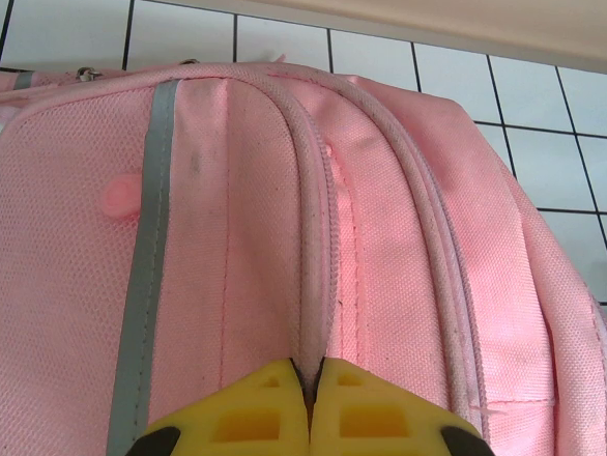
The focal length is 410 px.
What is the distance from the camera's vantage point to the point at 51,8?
1.221 feet

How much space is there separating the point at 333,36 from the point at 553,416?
0.412 metres

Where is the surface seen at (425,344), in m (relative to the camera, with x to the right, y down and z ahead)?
(0.035, 0.034, 0.118)

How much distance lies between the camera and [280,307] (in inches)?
4.23

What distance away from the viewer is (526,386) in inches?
5.28

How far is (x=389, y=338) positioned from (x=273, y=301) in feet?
0.118

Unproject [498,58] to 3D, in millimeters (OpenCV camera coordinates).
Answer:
(236, -204, 496)

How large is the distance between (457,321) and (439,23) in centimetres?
46.5

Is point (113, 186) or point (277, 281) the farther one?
point (113, 186)

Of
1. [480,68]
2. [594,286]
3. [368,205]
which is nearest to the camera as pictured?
[368,205]

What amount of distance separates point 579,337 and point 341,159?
3.79 inches

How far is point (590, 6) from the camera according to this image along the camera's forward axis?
1.565 feet

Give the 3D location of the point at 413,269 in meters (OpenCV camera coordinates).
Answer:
(0.034, 0.013, 0.125)

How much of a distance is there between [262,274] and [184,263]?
30 mm

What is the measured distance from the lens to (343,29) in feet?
1.476

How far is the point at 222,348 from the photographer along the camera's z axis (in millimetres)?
120

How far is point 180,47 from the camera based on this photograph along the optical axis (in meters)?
0.392

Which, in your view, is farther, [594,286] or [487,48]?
[487,48]

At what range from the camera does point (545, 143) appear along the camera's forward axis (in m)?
0.468

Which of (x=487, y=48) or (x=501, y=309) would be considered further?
(x=487, y=48)

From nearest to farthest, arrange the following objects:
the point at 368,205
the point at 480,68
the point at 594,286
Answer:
the point at 368,205 < the point at 594,286 < the point at 480,68

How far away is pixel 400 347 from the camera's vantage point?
0.117 metres

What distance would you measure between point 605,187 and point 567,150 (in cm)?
6.0
